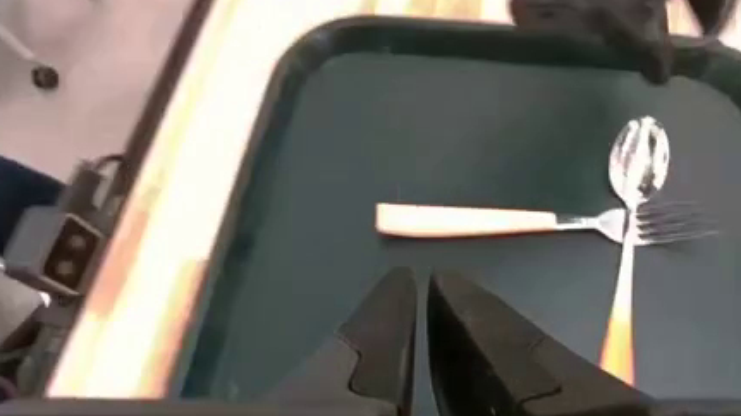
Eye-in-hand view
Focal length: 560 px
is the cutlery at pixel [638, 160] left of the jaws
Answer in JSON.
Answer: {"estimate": false}
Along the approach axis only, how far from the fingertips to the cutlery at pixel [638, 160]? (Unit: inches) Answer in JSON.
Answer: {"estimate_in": 10.1}
